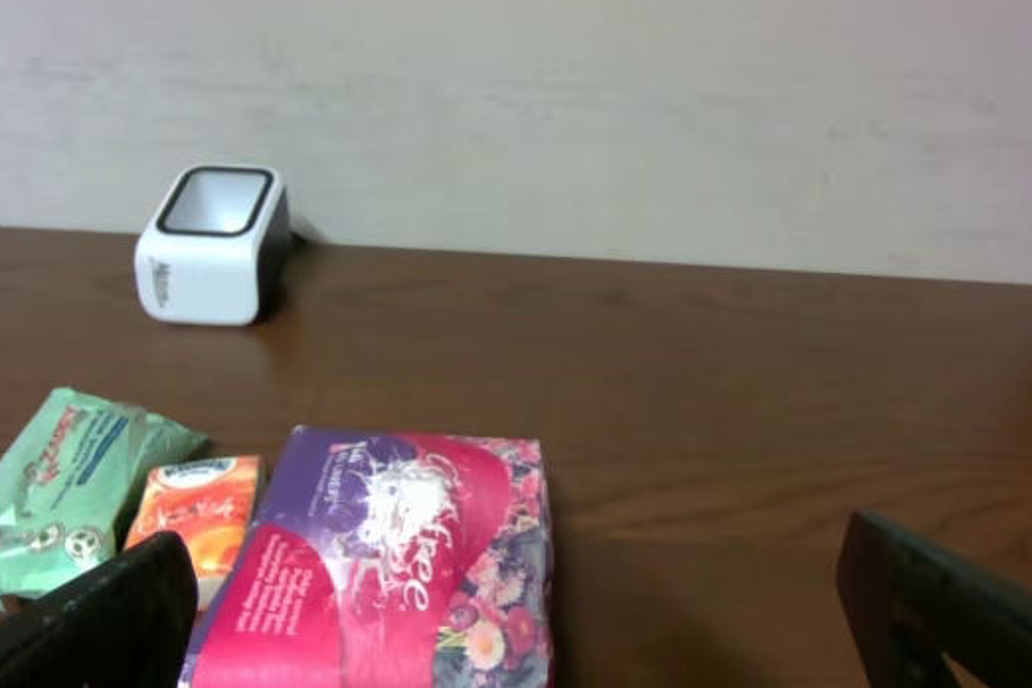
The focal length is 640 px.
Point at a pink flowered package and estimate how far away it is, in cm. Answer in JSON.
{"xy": [378, 607], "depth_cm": 21.3}
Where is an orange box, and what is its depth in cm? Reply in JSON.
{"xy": [198, 491], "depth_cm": 28.9}
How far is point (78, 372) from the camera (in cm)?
41.1
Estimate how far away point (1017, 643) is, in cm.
6.3
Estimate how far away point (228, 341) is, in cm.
45.3
